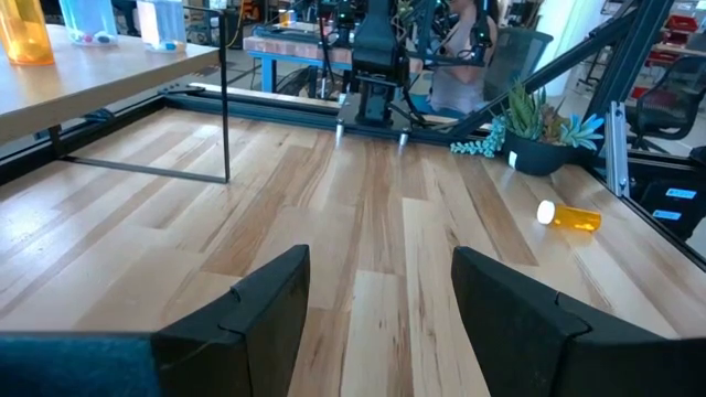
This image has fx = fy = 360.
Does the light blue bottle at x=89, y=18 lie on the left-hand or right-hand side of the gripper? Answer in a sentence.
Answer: From the hand's current position, the light blue bottle at x=89, y=18 is to the left.
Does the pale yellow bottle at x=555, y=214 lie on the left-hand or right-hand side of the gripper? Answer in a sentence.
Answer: From the hand's current position, the pale yellow bottle at x=555, y=214 is to the right.
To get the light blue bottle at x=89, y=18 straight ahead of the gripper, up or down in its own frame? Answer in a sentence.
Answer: In the tool frame, the vertical direction toward the light blue bottle at x=89, y=18 is up.
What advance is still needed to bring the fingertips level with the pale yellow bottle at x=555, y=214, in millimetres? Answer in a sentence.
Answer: Moving straight along its axis, the tool tip reaches the level of the pale yellow bottle at x=555, y=214 after 289 millimetres.
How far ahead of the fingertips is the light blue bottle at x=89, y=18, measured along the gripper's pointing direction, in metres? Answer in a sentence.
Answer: In the gripper's forward direction, the gap from the tips to the light blue bottle at x=89, y=18 measures 0.218 metres.
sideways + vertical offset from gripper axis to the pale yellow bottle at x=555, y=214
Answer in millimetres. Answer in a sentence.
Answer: In the tool frame, pointing the fingers straight at the pale yellow bottle at x=555, y=214 calls for a shift of 222 millimetres right and 100 millimetres down.
